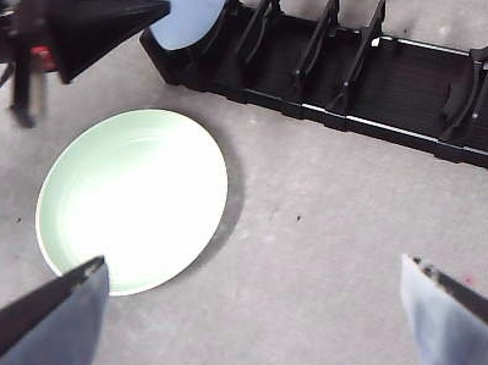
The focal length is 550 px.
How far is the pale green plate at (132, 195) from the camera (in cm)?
58.8
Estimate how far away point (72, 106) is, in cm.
64.4
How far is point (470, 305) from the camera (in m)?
0.105
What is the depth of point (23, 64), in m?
0.381
